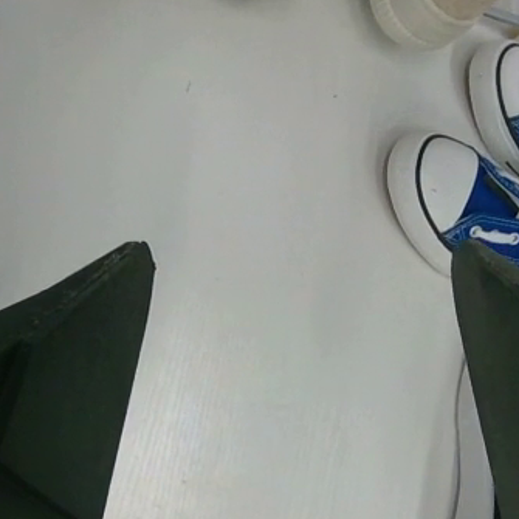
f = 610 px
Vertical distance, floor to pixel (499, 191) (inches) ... 2
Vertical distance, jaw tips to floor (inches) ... 8
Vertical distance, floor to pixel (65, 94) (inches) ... 0
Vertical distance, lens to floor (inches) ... 13
